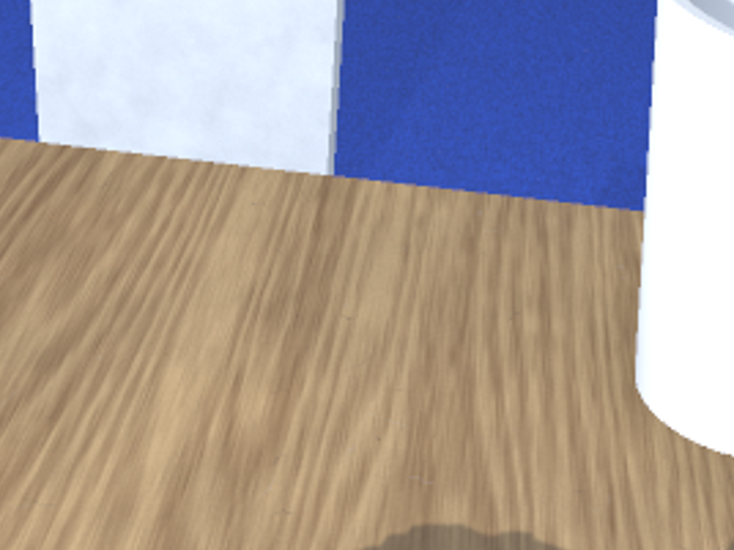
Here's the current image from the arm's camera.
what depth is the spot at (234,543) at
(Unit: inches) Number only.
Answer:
9.8
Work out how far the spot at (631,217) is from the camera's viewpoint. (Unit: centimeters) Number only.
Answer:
36.1
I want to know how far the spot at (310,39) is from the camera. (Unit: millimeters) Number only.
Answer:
1395
